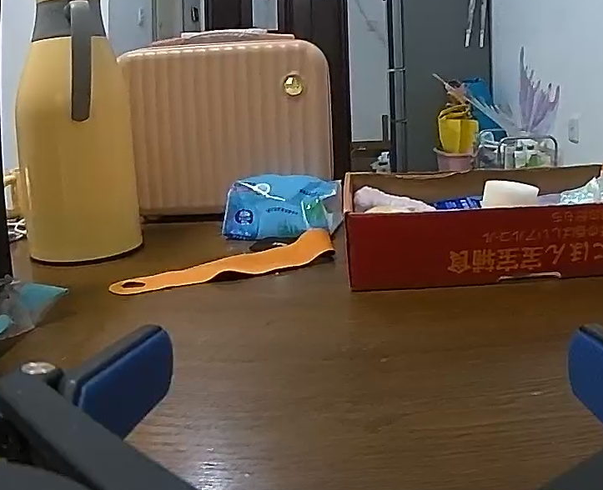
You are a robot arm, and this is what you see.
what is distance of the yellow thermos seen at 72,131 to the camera 24.4 in.
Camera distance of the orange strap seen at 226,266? 24.7 in.
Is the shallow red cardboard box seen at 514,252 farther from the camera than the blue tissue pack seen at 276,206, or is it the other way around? The blue tissue pack.
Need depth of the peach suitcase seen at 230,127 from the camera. 31.7 in.
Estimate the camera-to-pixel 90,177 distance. 25.4 in.
